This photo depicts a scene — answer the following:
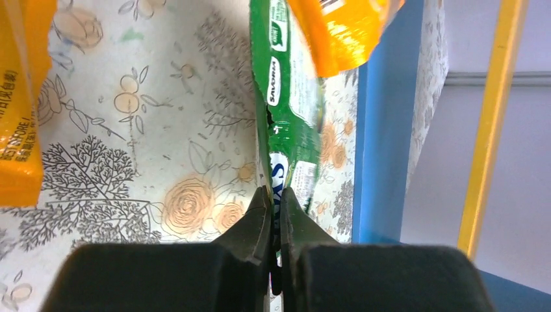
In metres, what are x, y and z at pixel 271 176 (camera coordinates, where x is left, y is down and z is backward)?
(0.003, 0.008, -0.125)

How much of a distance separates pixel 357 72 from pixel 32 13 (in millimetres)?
305

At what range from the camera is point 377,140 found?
399mm

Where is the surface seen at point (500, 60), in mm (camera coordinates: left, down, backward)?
(-203, -90, -253)

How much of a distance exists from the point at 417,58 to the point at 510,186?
0.362 m

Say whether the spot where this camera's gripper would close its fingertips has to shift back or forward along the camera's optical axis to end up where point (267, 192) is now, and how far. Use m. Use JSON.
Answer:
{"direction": "back", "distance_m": 0.023}

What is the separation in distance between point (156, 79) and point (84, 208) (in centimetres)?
7.9

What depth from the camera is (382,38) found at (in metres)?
0.353

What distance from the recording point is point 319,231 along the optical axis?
8.8 cm

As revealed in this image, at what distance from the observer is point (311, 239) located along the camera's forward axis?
0.079m

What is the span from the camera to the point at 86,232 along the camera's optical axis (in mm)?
145

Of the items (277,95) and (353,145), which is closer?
(277,95)

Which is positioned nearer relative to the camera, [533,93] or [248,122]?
[248,122]

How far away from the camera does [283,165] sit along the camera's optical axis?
130mm

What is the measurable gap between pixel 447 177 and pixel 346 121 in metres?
0.444

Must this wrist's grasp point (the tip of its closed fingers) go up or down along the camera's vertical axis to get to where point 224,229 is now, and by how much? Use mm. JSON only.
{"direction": "down", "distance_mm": 36}

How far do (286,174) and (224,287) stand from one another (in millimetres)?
99

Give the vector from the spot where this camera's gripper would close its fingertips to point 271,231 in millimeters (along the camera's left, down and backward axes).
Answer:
(1, 5, 58)

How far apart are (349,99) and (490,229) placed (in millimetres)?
477

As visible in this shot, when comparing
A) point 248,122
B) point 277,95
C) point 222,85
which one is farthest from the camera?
point 248,122

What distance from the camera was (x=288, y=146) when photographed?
13.2 cm

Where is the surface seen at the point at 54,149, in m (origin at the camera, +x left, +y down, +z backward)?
(0.104, -0.004, -0.129)

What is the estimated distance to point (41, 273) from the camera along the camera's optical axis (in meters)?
0.134

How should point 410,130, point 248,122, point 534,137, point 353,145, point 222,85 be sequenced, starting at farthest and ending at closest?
point 534,137
point 410,130
point 353,145
point 248,122
point 222,85

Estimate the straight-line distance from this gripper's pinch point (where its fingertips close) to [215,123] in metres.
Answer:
0.077

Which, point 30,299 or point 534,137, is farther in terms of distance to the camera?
point 534,137

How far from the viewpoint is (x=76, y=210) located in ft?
0.461
